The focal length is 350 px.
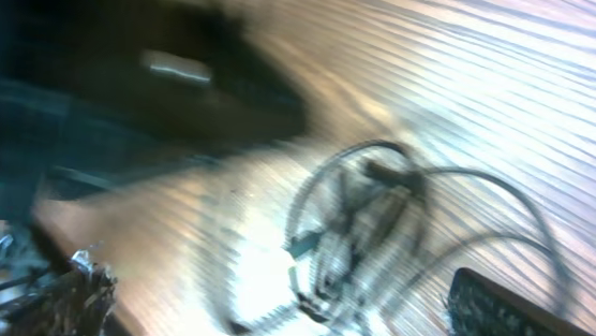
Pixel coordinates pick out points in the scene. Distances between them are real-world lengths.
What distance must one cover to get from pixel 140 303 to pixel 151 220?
9.9 centimetres

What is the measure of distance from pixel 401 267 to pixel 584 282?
11.8 cm

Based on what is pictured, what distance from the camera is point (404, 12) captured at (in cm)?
27.3

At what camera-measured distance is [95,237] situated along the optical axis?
0.417 meters

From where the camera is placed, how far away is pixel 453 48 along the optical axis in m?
0.262

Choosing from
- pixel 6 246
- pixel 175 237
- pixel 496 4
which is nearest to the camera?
pixel 496 4

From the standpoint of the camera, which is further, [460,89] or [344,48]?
[344,48]

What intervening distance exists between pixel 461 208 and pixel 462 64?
0.353ft

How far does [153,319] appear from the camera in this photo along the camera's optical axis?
0.388 m

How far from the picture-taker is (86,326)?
8.1 cm

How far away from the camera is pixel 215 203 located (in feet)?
1.142

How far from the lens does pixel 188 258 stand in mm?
365

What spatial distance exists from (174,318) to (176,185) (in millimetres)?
146

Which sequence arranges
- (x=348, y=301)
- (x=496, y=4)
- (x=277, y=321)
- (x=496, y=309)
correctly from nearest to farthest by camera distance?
(x=496, y=309), (x=496, y=4), (x=348, y=301), (x=277, y=321)

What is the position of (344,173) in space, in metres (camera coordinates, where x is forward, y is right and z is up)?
(0.298, 0.039, -0.004)

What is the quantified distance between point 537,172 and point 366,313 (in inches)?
6.70

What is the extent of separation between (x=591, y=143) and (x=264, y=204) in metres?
0.250

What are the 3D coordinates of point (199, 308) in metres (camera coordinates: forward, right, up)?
(0.363, -0.103, -0.147)

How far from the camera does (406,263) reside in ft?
0.930

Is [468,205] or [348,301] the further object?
[348,301]

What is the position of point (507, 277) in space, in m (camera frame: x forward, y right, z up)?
(0.258, 0.151, -0.079)

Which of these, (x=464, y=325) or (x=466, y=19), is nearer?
(x=464, y=325)

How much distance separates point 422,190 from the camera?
276 mm
